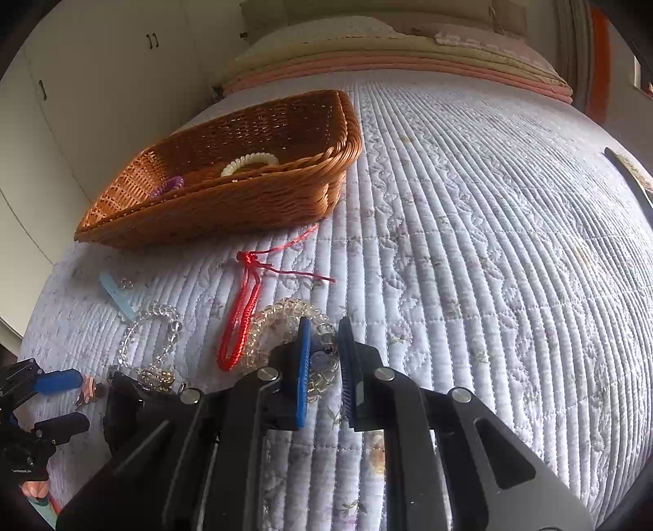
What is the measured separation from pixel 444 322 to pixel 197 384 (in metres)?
0.142

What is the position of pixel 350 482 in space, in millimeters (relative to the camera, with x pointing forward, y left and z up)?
(79, -11, -94)

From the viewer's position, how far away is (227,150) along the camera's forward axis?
0.875 ft

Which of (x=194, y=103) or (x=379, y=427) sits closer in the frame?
(x=379, y=427)

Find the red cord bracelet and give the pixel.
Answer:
(242,322)

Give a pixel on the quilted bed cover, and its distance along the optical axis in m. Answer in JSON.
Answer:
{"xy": [489, 244], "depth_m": 0.148}

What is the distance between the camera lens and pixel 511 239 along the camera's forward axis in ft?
0.484

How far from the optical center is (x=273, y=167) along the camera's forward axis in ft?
0.407

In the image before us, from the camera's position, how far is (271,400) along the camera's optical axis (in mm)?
72

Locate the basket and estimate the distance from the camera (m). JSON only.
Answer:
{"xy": [244, 213], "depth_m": 0.159}

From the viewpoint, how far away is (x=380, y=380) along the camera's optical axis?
0.075m

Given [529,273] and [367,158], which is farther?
[367,158]

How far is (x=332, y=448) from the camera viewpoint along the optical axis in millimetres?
91

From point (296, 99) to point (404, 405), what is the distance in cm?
28.8

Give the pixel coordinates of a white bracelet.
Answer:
(249,161)

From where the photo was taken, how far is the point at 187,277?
17.3cm

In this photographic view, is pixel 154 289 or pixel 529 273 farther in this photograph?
pixel 154 289

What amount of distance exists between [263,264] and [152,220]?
0.087 m

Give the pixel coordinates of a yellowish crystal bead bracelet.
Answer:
(285, 314)

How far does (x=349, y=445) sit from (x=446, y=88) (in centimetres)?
73.1

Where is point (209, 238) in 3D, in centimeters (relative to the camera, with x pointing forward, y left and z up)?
(19.7, 9.8, 2.4)

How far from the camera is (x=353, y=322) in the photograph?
13.1 centimetres
